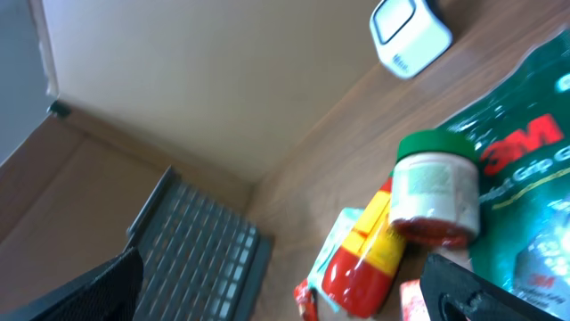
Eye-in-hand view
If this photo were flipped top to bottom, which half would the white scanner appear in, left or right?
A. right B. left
A
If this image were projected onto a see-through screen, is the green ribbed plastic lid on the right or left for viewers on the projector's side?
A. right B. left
A
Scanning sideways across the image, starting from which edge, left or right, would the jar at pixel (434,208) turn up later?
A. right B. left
B
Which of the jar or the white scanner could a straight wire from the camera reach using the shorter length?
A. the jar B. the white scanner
A
